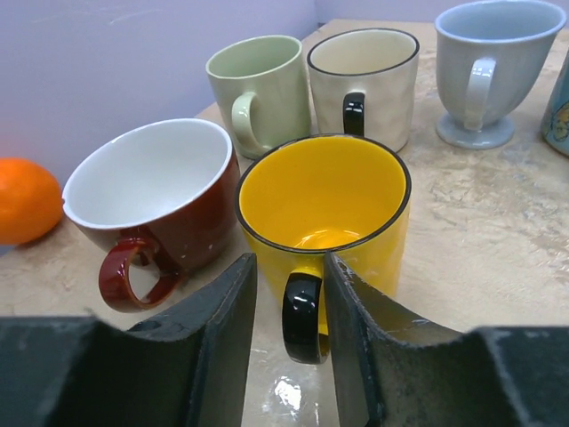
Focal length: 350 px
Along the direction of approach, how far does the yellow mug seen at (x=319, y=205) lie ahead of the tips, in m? 0.072
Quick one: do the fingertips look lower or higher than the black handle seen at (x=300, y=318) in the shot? higher
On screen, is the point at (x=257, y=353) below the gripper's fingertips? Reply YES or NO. YES
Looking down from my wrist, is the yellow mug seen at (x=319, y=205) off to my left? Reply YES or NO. NO
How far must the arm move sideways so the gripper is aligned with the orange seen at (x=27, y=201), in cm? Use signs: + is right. -21.9
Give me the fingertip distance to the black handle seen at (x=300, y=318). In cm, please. 2.5
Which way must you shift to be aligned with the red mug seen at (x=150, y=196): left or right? left
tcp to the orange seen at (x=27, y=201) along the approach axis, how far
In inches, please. 4.5
